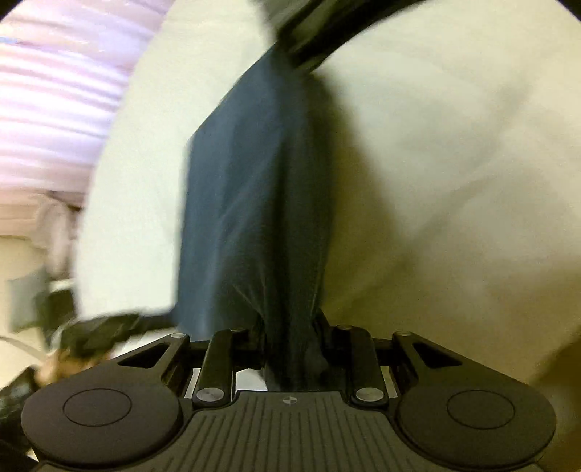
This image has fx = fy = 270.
how far away is pixel 55,223 from the camera in this shot
4.1 feet

Who's farther from the camera here, pixel 62,196 or pixel 125,74?
Pixel 62,196

Say how far pixel 394,452 is from pixel 62,273.
6.1 feet

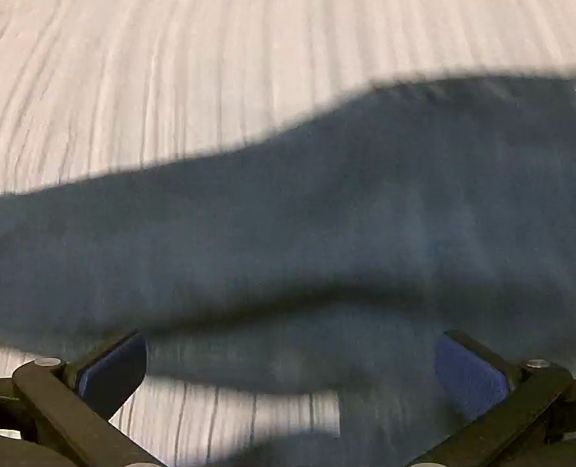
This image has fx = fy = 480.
how far away is the jeans at 286,223 from the camera in this shot
0.9 feet

Who's farther from the camera here, pixel 31,4 or pixel 219,456?
Pixel 31,4

Say how far pixel 494,215 is from the jeans at 286,223.
0.4 feet

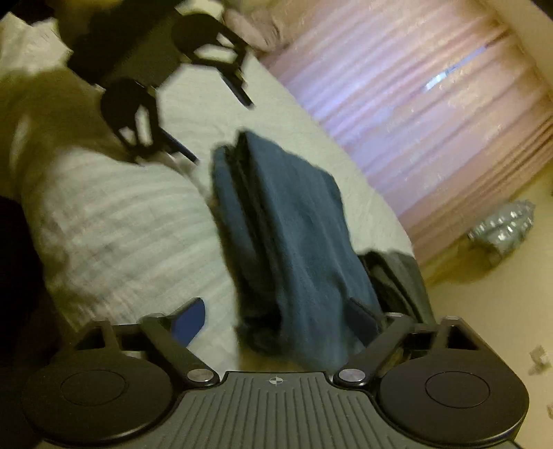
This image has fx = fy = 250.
how far away is pixel 443,158 from the camera in this shot
5.1 feet

Who's farther from the camera here, pixel 382,277 or pixel 400,88?
Pixel 400,88

Say how far pixel 455,89 is from pixel 350,51.
2.8 feet

